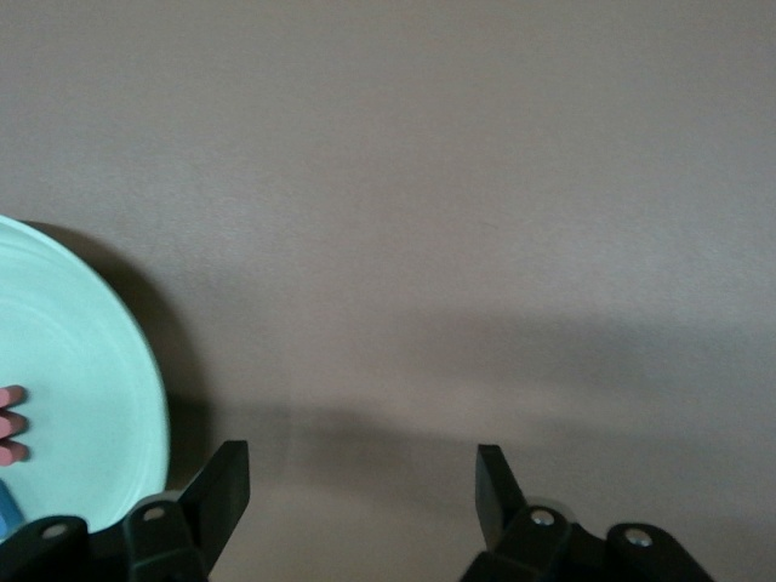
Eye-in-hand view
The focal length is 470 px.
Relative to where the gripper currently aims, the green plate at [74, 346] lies 0.138 meters to the left and 0.034 meters up.
